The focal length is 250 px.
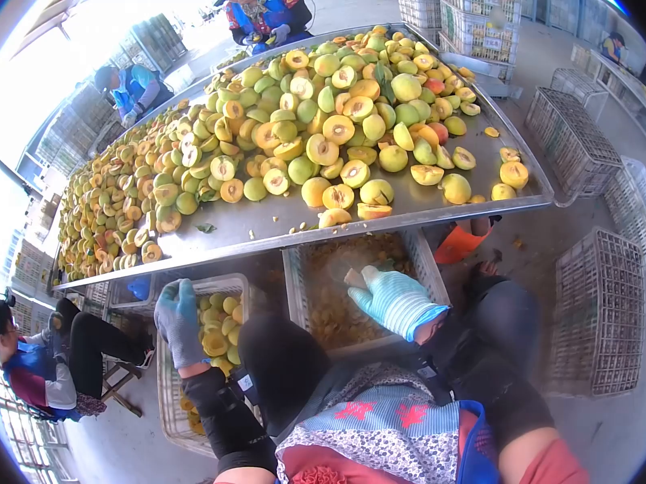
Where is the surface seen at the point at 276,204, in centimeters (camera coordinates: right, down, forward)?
(-10.1, -8.1, 52.7)

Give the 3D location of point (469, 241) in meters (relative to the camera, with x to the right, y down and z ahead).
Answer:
(0.387, -0.005, 0.573)

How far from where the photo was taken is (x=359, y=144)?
1.646 ft

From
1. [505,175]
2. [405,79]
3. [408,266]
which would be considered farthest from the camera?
[408,266]

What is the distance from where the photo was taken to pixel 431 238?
537mm

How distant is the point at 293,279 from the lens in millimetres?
605

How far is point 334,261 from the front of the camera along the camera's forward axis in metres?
0.78

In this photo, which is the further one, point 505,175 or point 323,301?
point 323,301

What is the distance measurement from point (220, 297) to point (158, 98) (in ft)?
5.40

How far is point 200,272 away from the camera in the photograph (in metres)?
0.92

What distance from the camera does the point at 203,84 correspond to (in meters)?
1.06

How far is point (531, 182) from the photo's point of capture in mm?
367

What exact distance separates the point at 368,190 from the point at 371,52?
0.49 meters

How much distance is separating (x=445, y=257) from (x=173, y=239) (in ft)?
2.59

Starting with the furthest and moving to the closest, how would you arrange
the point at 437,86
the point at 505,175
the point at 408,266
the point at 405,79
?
the point at 408,266
the point at 437,86
the point at 405,79
the point at 505,175

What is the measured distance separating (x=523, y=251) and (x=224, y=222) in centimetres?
96.7

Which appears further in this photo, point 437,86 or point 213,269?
point 213,269

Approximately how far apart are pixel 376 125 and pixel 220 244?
16.20 inches

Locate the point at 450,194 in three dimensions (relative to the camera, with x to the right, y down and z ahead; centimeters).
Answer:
(23.4, -9.0, 40.9)

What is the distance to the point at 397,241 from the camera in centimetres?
79.2

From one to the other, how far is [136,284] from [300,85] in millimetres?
845

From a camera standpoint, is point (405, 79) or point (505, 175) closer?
point (505, 175)

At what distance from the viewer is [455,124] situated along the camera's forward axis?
18.57 inches
